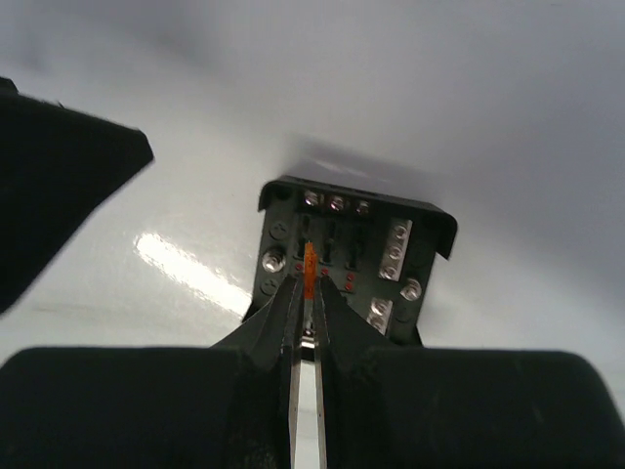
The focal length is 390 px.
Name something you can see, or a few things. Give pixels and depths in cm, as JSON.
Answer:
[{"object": "small orange fuse", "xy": [309, 266], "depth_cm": 14.1}]

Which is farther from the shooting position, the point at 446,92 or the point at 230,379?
the point at 446,92

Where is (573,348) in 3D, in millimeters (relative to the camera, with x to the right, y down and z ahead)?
(143, 62, 210)

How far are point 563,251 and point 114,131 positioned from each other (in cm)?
21.1

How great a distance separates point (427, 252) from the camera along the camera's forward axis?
178 millimetres

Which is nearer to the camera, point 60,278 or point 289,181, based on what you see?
point 289,181

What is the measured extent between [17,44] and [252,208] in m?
0.147

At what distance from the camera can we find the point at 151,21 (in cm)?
18.8

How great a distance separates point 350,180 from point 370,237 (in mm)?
36

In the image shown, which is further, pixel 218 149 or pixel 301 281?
pixel 218 149

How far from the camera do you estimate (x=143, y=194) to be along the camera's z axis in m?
0.210

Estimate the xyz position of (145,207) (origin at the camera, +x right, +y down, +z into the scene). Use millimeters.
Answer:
(-94, -16, 212)

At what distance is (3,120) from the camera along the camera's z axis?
9.0 centimetres

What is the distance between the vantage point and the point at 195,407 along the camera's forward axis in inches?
1.18

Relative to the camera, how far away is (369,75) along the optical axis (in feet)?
0.607

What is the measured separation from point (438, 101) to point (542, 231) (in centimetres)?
8.5

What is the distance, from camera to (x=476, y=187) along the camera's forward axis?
0.634 feet

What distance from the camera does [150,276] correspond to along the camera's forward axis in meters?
0.221
